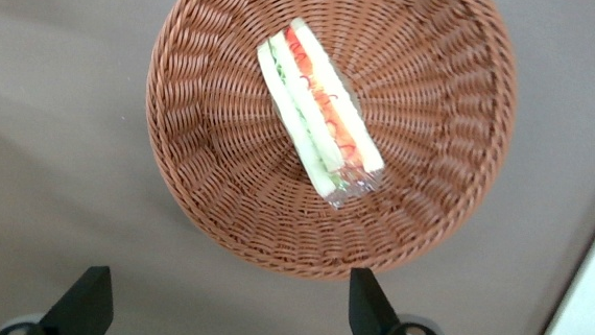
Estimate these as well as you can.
> how much further forward from the gripper tips to the basket @ [192, 113]
(A) 15.5 cm
(B) 21.7 cm
(B)
> Distance, please: fingertips to the sandwich @ [318, 117].
(A) 14.6 cm
(B) 9.7 cm
(C) 21.8 cm
(D) 6.5 cm
(A)
> How far must the arm move sideways so the gripper is aligned with the basket @ [192, 113]?
(A) 5.2 cm right
(B) 5.2 cm left
(B)
